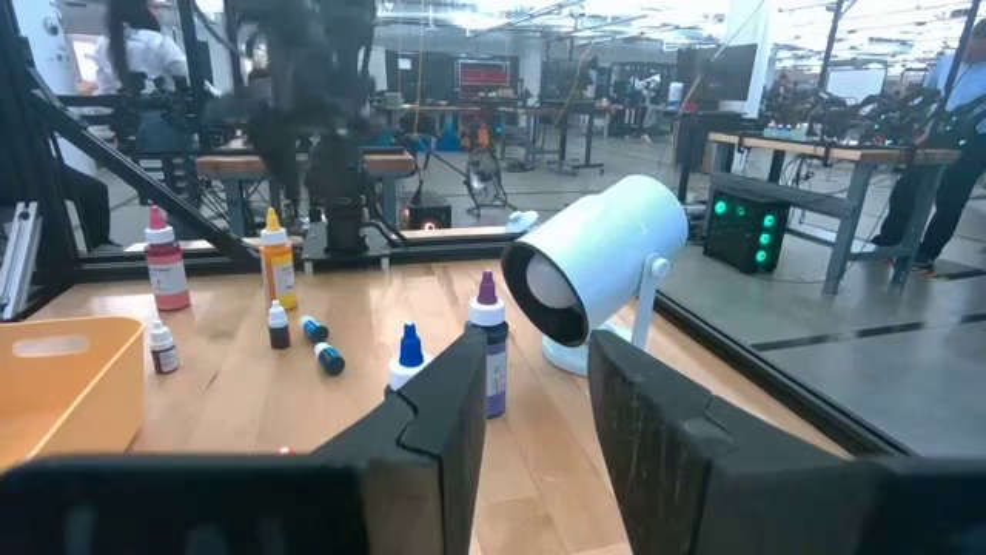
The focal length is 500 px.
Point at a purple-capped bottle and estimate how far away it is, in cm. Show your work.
Position in the image: (487, 310)
Edges: (480, 285), (502, 413)
Apparent size = sqrt((502 - 480)^2 + (413 - 285)^2) = 130 px
True size: about 10.6 cm
Distance from the camera = focal length * true size / apparent size = 500 * 10.6 / 130 = 40.8 cm
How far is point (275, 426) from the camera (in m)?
0.374
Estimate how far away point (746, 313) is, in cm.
232.6
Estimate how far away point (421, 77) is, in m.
3.842
